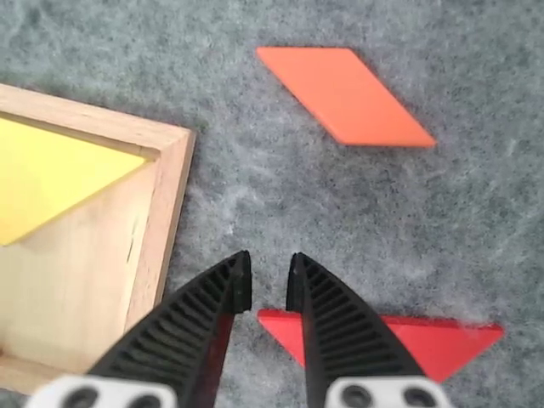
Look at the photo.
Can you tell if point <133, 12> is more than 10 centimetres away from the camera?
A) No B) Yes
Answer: B)
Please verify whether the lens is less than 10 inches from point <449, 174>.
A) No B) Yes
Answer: B)
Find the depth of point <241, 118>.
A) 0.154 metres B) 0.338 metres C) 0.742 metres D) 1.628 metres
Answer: A)
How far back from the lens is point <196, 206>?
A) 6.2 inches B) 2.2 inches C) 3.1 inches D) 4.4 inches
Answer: A)
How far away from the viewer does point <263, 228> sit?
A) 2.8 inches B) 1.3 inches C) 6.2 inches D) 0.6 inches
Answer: C)
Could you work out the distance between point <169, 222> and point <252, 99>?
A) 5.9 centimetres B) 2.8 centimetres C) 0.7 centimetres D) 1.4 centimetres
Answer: A)
